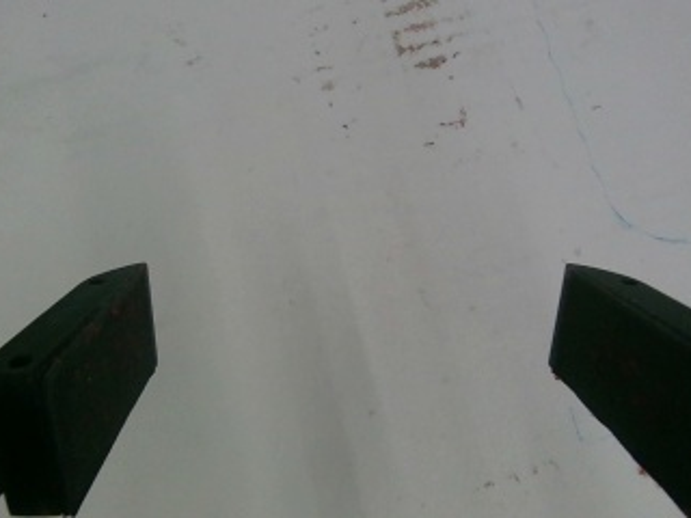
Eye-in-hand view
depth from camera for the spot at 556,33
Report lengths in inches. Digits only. 9.9
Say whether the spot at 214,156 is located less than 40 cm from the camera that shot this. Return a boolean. true
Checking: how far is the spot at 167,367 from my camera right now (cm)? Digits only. 19.7
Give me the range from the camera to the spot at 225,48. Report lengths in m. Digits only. 0.229
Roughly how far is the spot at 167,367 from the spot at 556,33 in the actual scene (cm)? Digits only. 25.3
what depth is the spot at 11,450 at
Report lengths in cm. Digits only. 6.0
